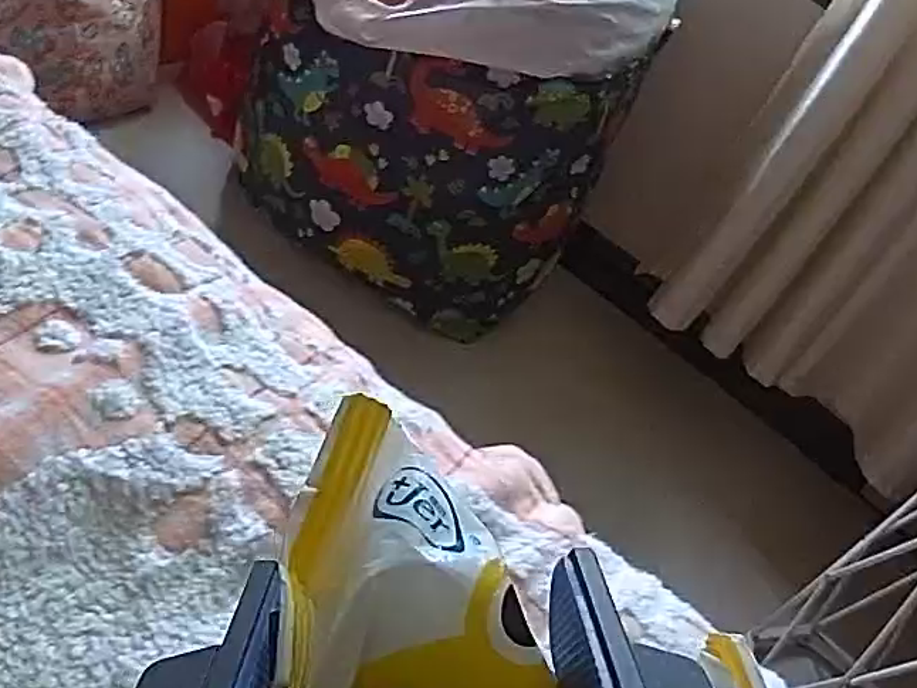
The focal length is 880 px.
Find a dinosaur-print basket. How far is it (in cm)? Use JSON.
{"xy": [440, 179], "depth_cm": 106.5}
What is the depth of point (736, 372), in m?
1.431
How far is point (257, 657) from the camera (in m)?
0.095
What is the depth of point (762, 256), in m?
1.212
